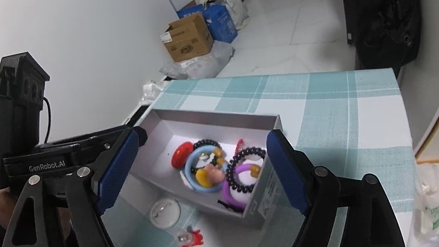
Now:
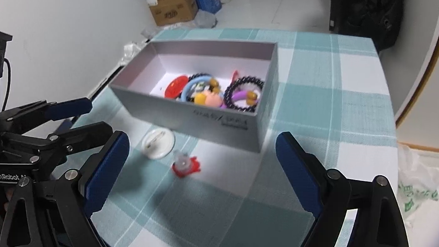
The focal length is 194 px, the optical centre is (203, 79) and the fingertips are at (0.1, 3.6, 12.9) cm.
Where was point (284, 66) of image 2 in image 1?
[294, 124]
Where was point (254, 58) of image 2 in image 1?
[257, 129]
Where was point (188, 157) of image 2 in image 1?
[192, 230]
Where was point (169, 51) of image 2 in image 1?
[172, 118]
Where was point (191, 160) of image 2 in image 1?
[194, 233]
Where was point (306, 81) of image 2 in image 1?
[318, 143]
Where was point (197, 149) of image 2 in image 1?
[200, 223]
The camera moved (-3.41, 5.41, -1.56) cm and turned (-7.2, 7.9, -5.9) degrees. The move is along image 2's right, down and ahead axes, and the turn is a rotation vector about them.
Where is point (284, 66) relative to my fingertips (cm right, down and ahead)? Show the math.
Same point in image 1: (294, 124)
Lens distortion: too large to triangulate
Depth by eye ≈ 24.8 cm
Right of the camera ≈ 11.1 cm
Down from the camera ≈ -1.7 cm
Offset = (right, down, depth) - fingertips = (11.1, -1.7, 24.8) - (0.1, 3.6, 12.9) = (11.0, -5.3, 11.9) cm
Would the fingertips close on that exact spot? no
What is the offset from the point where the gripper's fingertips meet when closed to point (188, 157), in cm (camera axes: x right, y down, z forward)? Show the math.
Same point in image 1: (192, 230)
Lens distortion: too large to triangulate
Depth by eye ≈ 17.4 cm
Right of the camera ≈ -1.4 cm
Down from the camera ≈ 7.5 cm
Offset = (right, down, depth) - fingertips = (-1.4, 7.5, 17.4) - (0.1, 3.6, 12.9) = (-1.5, 3.9, 4.5) cm
Would the fingertips close on that exact spot? no
